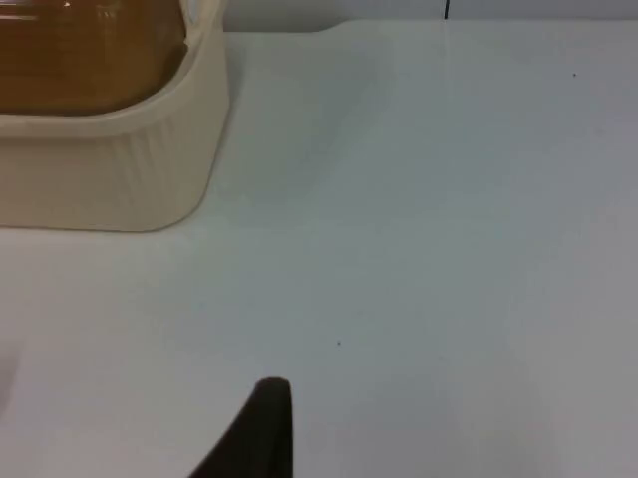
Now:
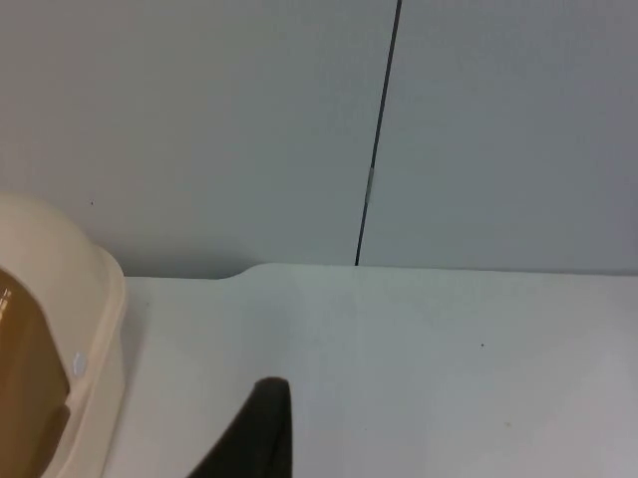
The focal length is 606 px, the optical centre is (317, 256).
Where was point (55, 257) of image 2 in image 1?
out of view
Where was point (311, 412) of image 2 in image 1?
[400, 123]
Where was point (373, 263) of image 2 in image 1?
[461, 17]
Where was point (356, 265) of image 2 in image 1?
[445, 18]
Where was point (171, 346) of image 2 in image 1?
[269, 79]
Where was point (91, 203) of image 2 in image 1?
out of view
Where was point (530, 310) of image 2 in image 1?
[626, 50]
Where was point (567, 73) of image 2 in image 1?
out of view
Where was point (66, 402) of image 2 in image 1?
[184, 41]
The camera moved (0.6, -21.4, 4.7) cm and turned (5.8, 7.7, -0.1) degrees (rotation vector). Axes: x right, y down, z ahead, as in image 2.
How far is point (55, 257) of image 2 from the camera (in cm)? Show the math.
In image 1: out of view, so can't triangulate
Depth ≈ 39.9 cm
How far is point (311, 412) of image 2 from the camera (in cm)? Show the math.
In image 1: (400, 123)
Lens distortion: small
With the camera's turn undone = (400, 123) rotated by (-5.8, -7.7, 0.1) degrees = (317, 187)
Shift in y = 187 - 412 = -225 px
Pixels from centre = 187 - 256 = -69 px
Depth = (focal length · move down - pixels from centre · move ahead) / shift = (606 · (-21.4) - (-69) · 4.7) / (-225) = (-12968.4 - (-324.3)) / (-225) = -12644.1 / (-225) = 56.2 cm
